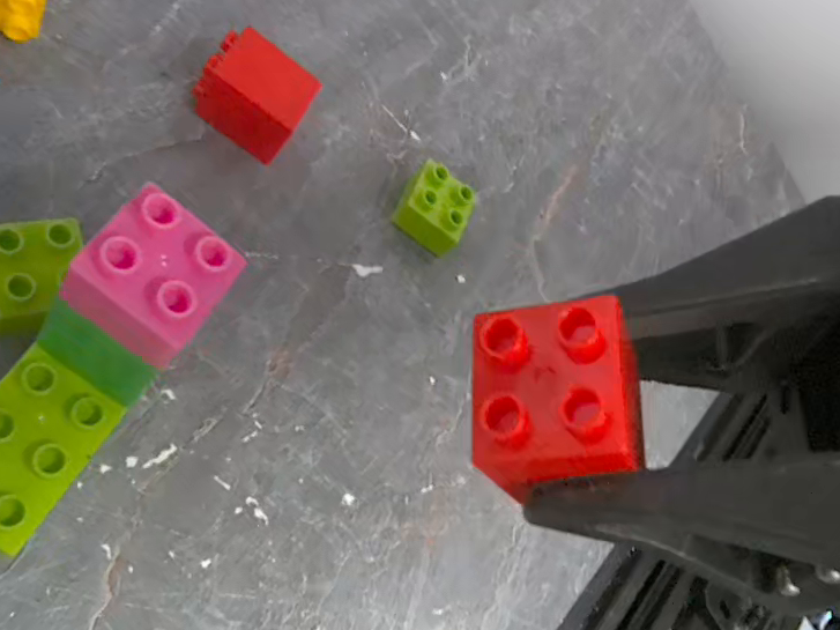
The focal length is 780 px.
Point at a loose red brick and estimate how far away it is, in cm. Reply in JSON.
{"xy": [258, 95], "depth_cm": 33.4}
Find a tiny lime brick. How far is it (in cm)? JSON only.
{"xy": [437, 204], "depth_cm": 38.9}
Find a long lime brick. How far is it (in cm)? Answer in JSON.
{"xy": [15, 453], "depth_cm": 21.9}
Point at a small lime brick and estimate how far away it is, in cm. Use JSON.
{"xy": [20, 271], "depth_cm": 27.0}
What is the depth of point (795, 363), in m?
0.206
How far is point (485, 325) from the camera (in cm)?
17.1
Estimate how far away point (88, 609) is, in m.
0.268
